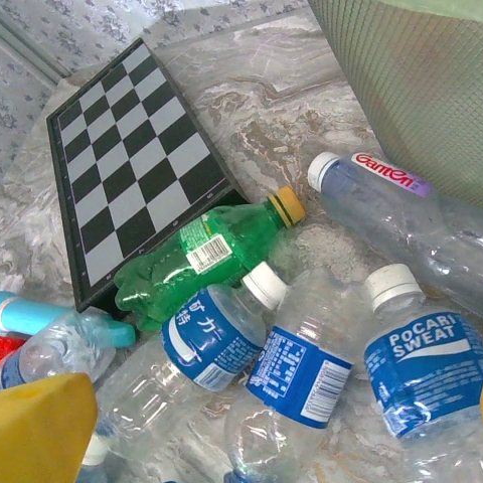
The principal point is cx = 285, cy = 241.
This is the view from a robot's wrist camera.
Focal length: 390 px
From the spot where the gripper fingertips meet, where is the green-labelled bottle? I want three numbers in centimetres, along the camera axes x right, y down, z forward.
[-4.3, -3.6, 19.8]
